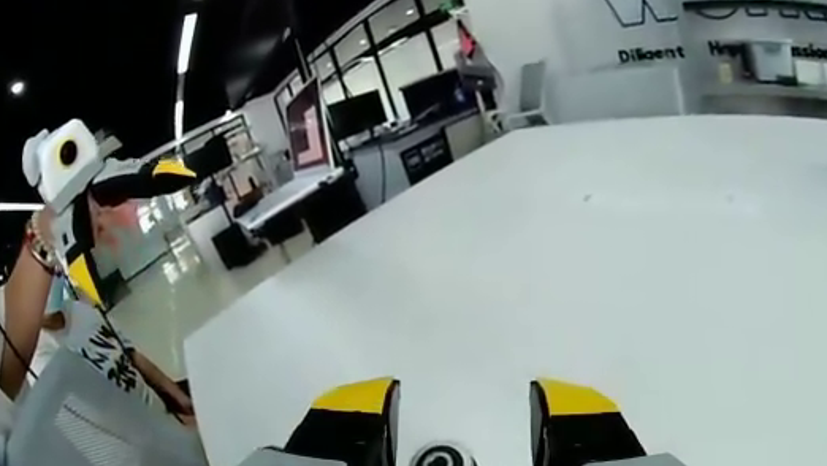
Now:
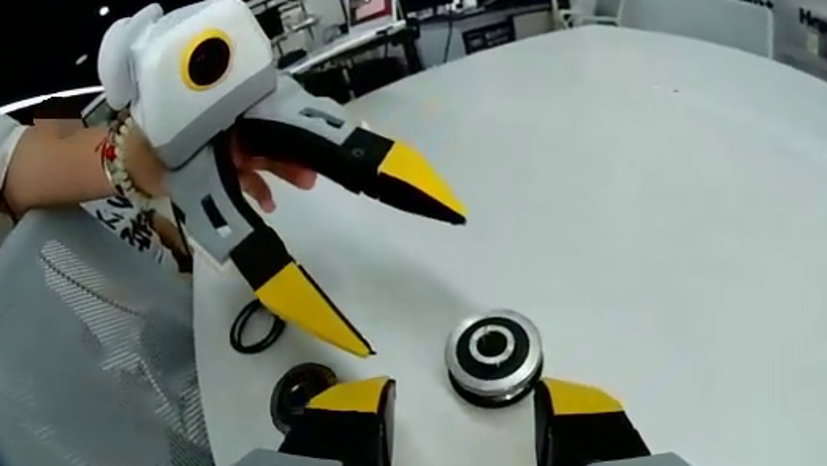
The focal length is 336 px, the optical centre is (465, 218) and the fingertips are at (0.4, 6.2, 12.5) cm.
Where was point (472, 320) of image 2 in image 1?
[425, 449]
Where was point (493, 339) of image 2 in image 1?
[439, 462]
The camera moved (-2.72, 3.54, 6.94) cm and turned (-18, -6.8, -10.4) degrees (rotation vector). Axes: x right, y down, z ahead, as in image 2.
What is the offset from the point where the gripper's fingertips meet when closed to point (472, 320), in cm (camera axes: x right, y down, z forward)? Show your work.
In image 1: (425, 449)
Lens distortion: too large to triangulate
Depth ~ 14.7 cm
Right of the camera = (x - centre x) * depth / focal length = (472 - 465) * 14.7 / 336 = 0.3 cm
Down from the camera = (y - centre y) * depth / focal length = (320 - 218) * 14.7 / 336 = 4.5 cm
From the fingertips = (right, down, depth) - fingertips = (0.3, 4.5, 14.7) - (0.4, 6.2, 12.5) = (-0.1, -1.7, 2.2) cm
If I closed now, would that point be between the fingertips? no
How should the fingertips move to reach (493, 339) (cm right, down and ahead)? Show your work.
In image 1: (439, 462)
Lens distortion: too large to triangulate
Depth ~ 13.6 cm
Right of the camera ~ 1.2 cm
Down from the camera ~ 5.2 cm
From the fingertips = (right, down, depth) - fingertips = (1.2, 5.2, 13.6) - (0.4, 6.2, 12.5) = (0.8, -1.0, 1.1) cm
If I closed now, would that point be between the fingertips? maybe
